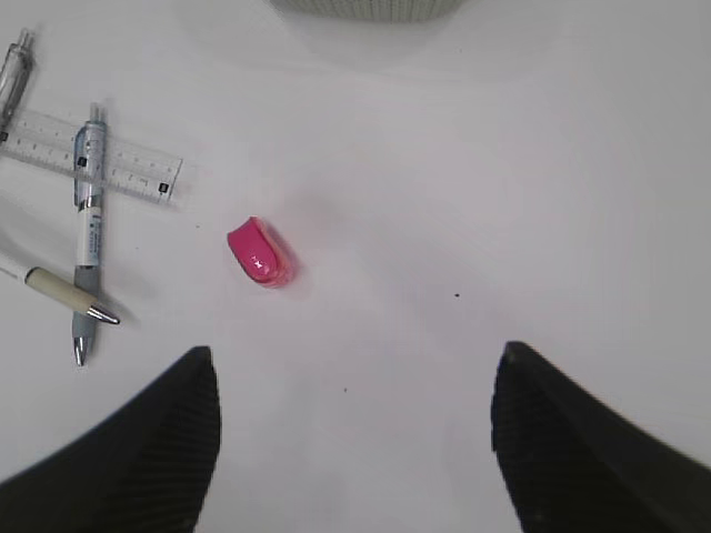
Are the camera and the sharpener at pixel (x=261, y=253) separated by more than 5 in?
Yep

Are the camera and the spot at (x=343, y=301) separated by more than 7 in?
Yep

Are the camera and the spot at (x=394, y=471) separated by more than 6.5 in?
Yep

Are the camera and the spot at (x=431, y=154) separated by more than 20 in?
Nope

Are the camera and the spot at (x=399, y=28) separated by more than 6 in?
Yep

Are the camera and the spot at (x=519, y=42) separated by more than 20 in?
Nope

